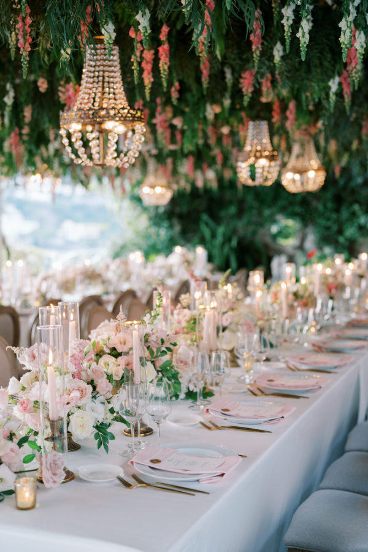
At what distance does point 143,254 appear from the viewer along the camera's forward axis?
12.2 m

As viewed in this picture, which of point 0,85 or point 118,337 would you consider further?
point 0,85

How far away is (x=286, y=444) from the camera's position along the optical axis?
81.7 inches

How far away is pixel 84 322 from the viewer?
394cm

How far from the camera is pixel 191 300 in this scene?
122 inches

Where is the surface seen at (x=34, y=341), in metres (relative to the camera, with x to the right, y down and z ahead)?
(-0.92, 0.40, 3.67)

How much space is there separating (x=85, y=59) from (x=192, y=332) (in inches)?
65.4

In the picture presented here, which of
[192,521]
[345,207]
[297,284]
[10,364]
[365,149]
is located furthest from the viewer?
[345,207]

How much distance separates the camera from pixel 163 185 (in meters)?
8.90

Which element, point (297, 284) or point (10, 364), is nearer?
point (10, 364)

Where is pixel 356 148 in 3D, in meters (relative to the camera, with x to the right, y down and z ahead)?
(2.16, -1.60, 7.51)

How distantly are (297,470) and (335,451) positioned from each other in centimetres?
82

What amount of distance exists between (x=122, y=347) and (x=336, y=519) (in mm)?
942

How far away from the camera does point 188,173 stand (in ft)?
31.0

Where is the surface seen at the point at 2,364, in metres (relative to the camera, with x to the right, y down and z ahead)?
(-0.88, 0.42, 2.88)

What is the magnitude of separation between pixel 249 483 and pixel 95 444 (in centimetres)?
54

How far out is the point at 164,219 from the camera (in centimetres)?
1216

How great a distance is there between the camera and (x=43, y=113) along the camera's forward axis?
17.4 ft

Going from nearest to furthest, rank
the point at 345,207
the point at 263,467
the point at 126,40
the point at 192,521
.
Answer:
the point at 192,521
the point at 263,467
the point at 126,40
the point at 345,207

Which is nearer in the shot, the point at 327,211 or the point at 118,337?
the point at 118,337

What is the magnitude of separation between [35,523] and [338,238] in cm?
999

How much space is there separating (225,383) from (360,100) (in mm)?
3516

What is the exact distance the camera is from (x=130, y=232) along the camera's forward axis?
1241cm
